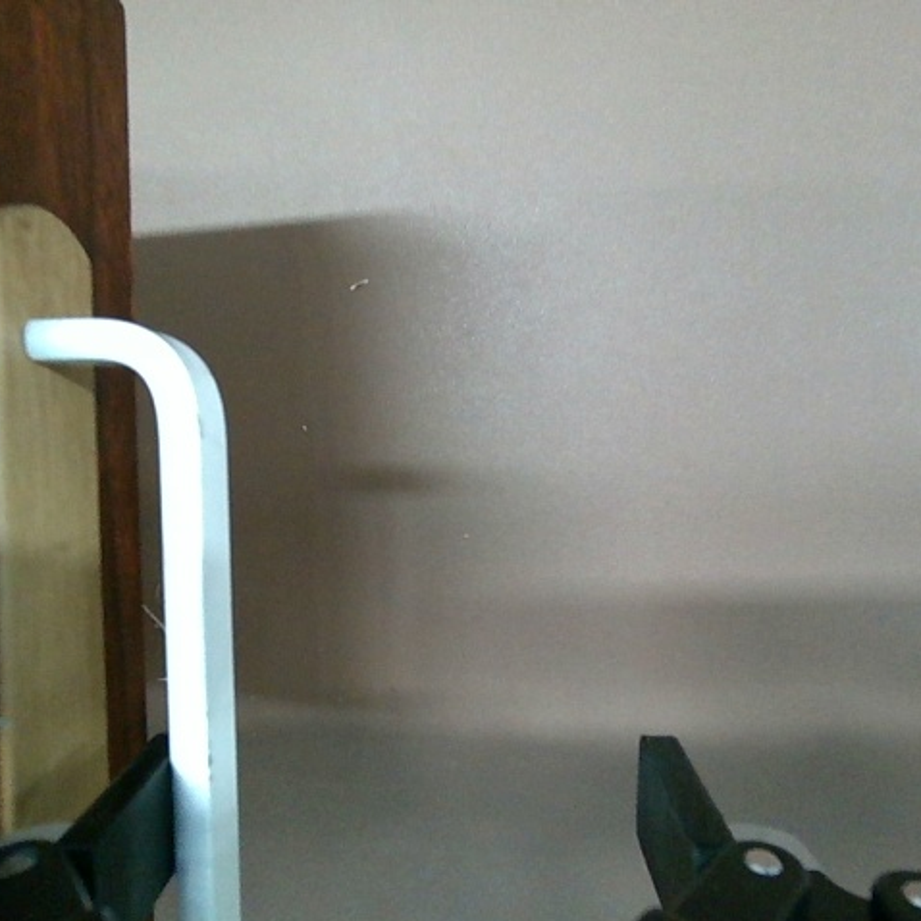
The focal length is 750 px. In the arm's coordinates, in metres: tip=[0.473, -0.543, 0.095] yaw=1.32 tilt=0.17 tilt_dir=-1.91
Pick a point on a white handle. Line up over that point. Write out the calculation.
White handle: pixel (178, 376)
Going straight down, the gripper lands at: (490, 622)
Offset right in the picture ≈ -0.033 m
Offset up in the picture ≈ 0.081 m
Picture right, in the arm's axes = (cos(yaw), sin(yaw)) = (cos(1.32), sin(1.32)) = (0.248, 0.969)
Picture up, in the arm's axes = (-sin(yaw), cos(yaw)) = (-0.969, 0.248)
Move = offset right * picture right + offset up * picture up = -0.033 * (0.248, 0.969) + 0.081 * (-0.969, 0.248) = (-0.087, -0.012) m
New position = tip + move = (0.473, -0.543) + (-0.087, -0.012) = (0.386, -0.555) m
Length of the move = sqrt((-0.087)^2 + (-0.012)^2) = 0.088 m
Already lined up (within 0.02 m)? 0.088 >= 0.02, so no
